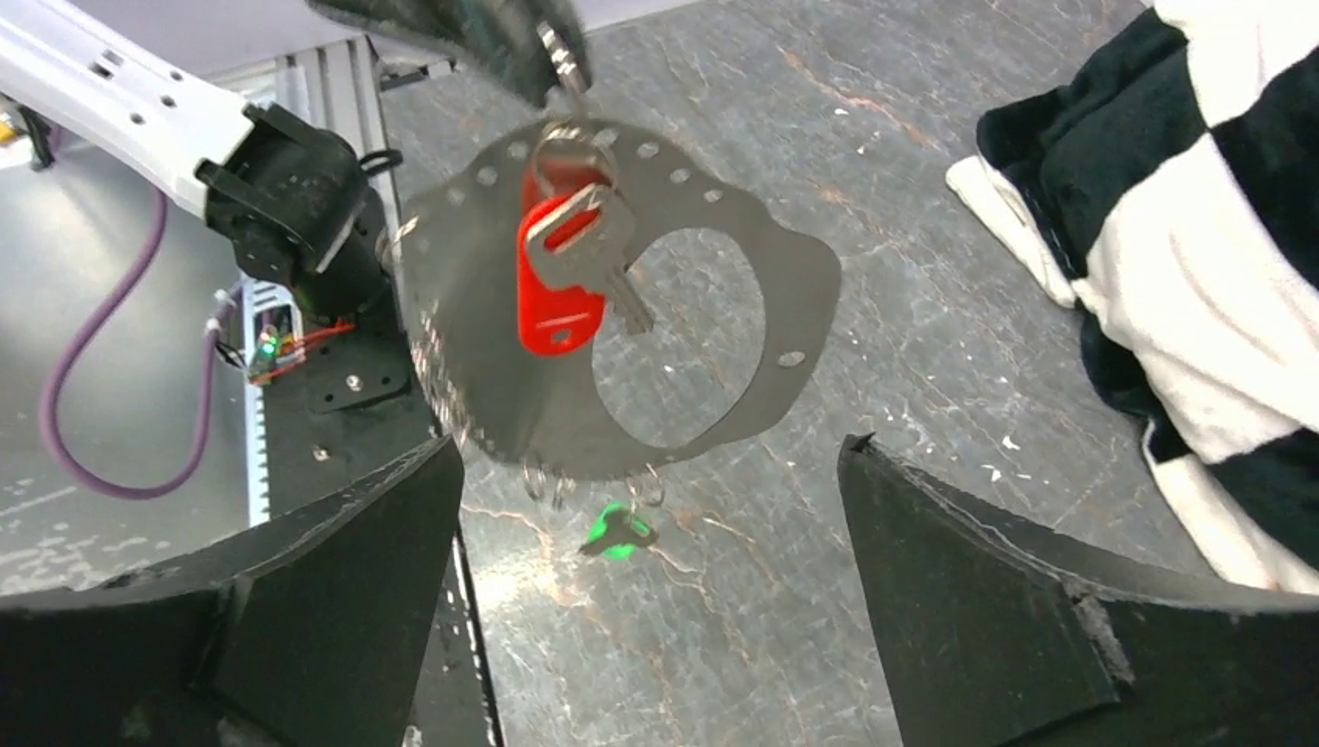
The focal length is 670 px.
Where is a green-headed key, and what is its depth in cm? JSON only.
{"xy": [613, 533], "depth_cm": 41.8}
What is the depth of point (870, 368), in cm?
46.0
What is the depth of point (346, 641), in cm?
9.4
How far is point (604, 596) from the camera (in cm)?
40.0
